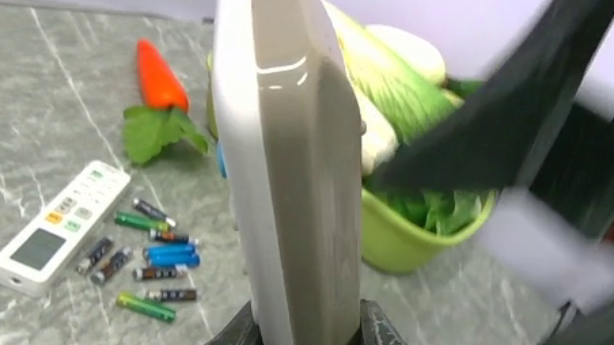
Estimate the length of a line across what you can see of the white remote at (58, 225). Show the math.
Real span ≈ 3.9 cm
Edge pixels: (42, 212), (83, 245)
Apparent span = √((83 − 42)² + (245 − 212)²) = 53 px
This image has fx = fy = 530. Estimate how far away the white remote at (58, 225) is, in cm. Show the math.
Distance from the camera = focal length × real span / apparent span = 530 × 3.9 / 53 = 39.0 cm
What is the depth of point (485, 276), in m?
0.695
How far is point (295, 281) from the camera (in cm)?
9.3
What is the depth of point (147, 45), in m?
0.655
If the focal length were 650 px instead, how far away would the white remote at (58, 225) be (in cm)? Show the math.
Distance from the camera = focal length × real span / apparent span = 650 × 3.9 / 53 = 47.8 cm
